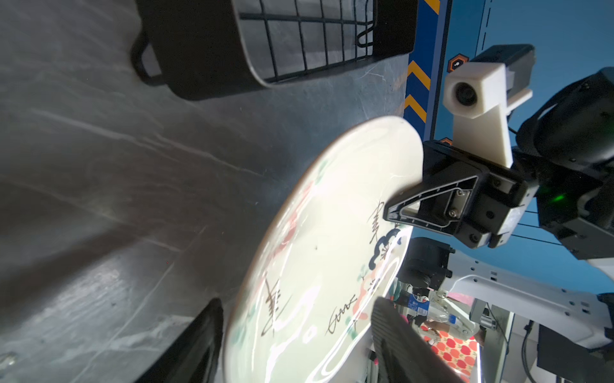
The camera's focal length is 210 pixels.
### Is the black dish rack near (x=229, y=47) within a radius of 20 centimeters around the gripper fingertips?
Yes

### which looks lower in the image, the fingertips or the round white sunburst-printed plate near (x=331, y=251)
The fingertips

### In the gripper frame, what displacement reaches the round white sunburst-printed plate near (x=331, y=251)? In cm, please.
2.3 centimeters to the right, 2.2 centimeters down, 5.9 centimeters forward

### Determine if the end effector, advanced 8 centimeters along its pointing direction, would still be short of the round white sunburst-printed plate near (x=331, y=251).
No

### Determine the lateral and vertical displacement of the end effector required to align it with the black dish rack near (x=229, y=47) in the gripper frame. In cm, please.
2.0 centimeters to the left, 9.4 centimeters up

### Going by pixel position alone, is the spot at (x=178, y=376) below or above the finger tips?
Below

